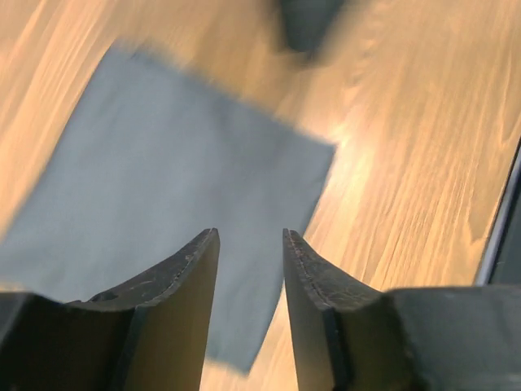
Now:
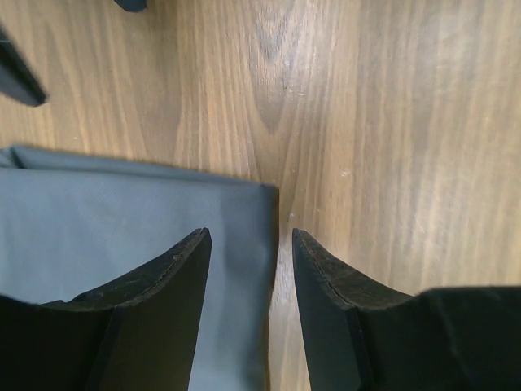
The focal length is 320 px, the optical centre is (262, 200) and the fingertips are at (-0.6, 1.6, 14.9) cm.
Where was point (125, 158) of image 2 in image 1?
[239, 95]
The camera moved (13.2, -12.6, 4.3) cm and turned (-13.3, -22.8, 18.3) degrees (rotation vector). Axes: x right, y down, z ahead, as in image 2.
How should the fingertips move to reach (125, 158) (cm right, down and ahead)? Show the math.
Match in image 1: (239, 95)
Lens distortion: small
Without the rotation = (239, 95) rotated by (13.3, 22.8, -18.3) degrees = (322, -7)
Disparity in x = 322 − 125 = 197 px
Pixels from centre = 322 − 262 = 60 px
Depth = (focal length × move right − pixels from centre × move ahead) ÷ disparity = (320 × 13.2 − 60 × 4.3) ÷ 197 = (4224 − 258) ÷ 197 = 3966 ÷ 197 = 20.1 cm
Right of the camera = (x − centre x) × depth ÷ focal length = (125 − 262) × 20.1 ÷ 320 = -8.6 cm
Down from the camera = (y − centre y) × depth ÷ focal length = (158 − 200) × 20.1 ÷ 320 = -2.6 cm
From the fingertips = (right, down, depth) − fingertips = (-8.6, -2.6, 20.1) − (-0.6, 1.6, 14.9) = (-8.0, -4.2, 5.2) cm
Would closing now pinch that exact spot? no
